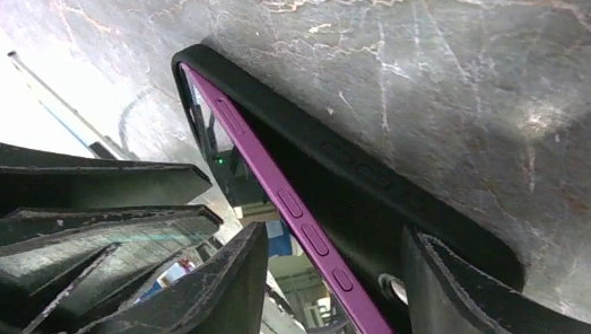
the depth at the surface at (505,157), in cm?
Approximately 10.6 cm.
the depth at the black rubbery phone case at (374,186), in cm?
Approximately 14.1 cm.
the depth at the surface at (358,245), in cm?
Approximately 16.0 cm.
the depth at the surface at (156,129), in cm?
Approximately 32.3 cm.
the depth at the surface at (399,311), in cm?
Approximately 15.1 cm.
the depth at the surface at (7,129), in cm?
Approximately 69.7 cm.
